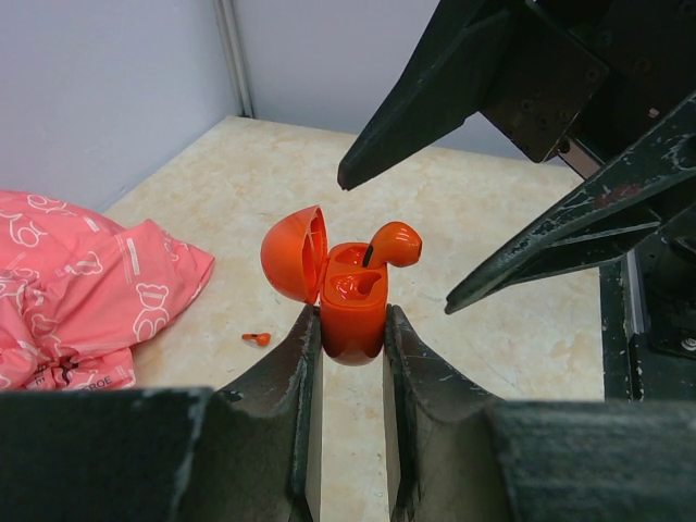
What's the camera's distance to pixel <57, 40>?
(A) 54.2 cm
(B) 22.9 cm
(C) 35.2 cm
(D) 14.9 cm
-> (A) 54.2 cm
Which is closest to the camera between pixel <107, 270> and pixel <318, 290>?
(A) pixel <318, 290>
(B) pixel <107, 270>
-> (A) pixel <318, 290>
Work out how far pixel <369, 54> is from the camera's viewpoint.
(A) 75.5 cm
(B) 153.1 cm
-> (A) 75.5 cm
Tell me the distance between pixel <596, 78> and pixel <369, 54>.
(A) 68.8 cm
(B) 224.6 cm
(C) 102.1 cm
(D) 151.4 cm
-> (A) 68.8 cm
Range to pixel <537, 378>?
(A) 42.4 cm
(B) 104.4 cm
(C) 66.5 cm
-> (A) 42.4 cm
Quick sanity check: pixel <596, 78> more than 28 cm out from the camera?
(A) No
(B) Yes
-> (A) No
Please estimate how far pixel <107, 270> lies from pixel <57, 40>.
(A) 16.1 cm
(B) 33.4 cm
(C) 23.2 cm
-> (B) 33.4 cm
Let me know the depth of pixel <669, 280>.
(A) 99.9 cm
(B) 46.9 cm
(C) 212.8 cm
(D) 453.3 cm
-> (B) 46.9 cm
